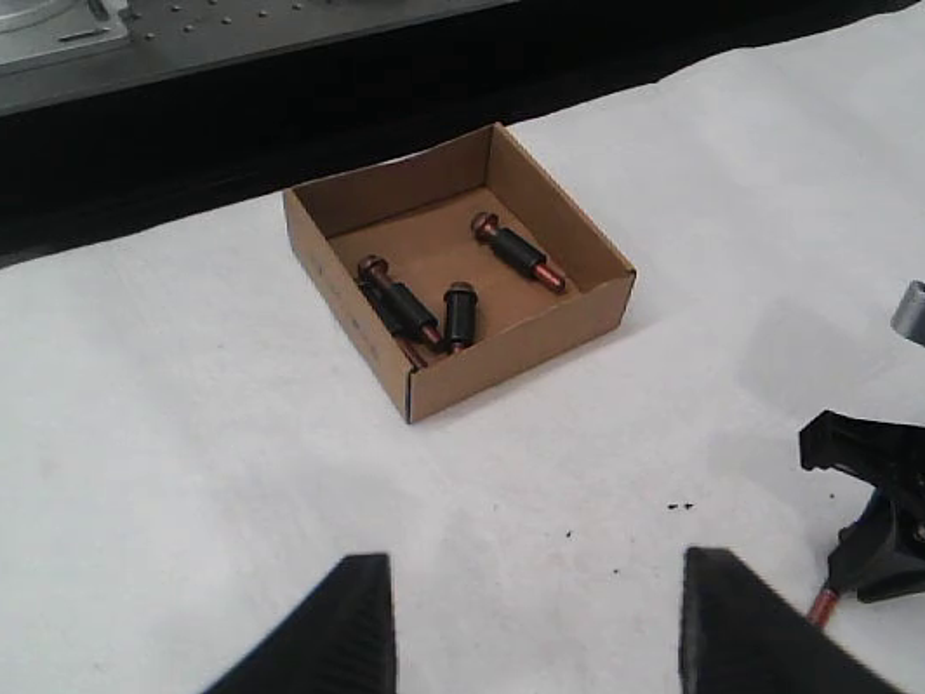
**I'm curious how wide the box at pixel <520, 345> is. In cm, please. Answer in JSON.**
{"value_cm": 16}

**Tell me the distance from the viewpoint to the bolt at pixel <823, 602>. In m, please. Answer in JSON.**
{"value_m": 0.43}

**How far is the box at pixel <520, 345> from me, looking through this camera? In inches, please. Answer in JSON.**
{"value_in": 18}

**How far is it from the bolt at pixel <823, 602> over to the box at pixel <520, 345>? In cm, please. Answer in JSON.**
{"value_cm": 20}

